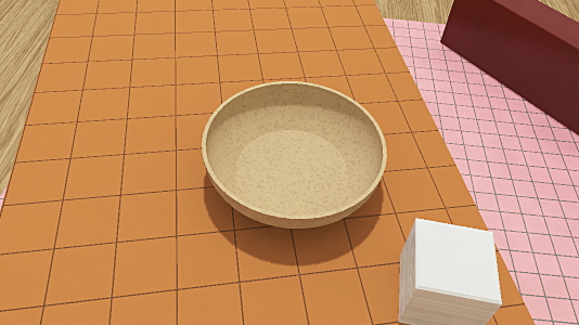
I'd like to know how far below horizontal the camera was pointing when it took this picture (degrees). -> about 50°
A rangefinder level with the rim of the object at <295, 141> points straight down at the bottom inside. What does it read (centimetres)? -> about 3.4 cm
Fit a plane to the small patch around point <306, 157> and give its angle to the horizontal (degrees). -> about 0°
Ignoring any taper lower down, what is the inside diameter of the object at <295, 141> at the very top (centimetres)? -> about 13.0 cm
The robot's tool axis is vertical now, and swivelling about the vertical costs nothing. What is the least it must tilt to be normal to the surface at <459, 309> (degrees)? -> about 90°
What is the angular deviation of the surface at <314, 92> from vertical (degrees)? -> about 9°
